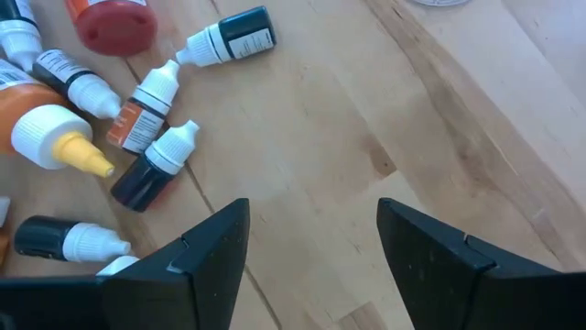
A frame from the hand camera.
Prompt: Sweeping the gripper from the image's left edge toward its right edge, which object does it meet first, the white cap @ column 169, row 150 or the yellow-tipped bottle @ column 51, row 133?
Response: the yellow-tipped bottle

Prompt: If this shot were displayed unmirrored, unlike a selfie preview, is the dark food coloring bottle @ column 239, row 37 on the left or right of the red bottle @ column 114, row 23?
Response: right

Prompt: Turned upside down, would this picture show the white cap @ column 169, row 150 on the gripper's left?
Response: no

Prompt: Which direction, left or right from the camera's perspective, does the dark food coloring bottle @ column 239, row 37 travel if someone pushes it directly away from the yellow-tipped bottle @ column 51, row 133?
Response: right

